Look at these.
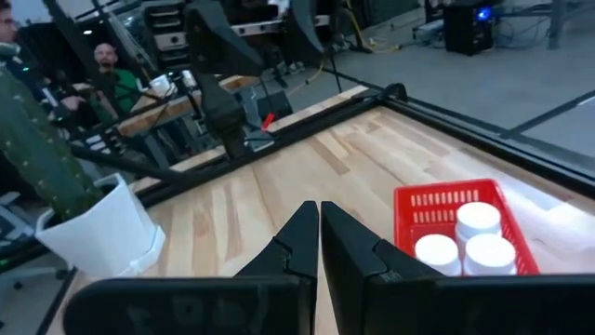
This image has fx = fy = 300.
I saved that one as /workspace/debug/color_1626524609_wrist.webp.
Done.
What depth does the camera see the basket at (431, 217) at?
0.382 metres
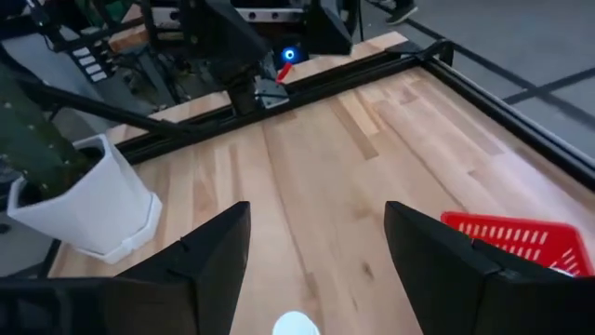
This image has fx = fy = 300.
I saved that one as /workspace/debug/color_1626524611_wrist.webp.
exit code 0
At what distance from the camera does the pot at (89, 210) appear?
0.375 metres
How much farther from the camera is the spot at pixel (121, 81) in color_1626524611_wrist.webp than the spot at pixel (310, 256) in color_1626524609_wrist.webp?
1.546 metres
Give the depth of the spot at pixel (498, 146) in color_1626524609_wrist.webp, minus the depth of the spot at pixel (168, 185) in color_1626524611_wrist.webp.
-0.091 metres
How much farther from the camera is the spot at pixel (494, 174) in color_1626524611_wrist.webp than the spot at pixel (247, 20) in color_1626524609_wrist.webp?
0.121 metres
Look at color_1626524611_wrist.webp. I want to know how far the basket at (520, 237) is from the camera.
0.293 metres
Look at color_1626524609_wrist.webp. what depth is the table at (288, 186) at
0.574 metres
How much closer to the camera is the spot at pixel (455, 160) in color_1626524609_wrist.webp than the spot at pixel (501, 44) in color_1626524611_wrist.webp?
1.678 metres
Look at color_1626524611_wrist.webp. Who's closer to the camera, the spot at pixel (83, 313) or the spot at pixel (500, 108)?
the spot at pixel (83, 313)
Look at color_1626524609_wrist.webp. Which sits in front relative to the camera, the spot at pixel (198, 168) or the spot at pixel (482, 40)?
the spot at pixel (198, 168)
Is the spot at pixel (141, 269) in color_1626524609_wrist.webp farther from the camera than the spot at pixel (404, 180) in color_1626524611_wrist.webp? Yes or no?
yes
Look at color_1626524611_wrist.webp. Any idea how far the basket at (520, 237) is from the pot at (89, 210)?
0.486 metres
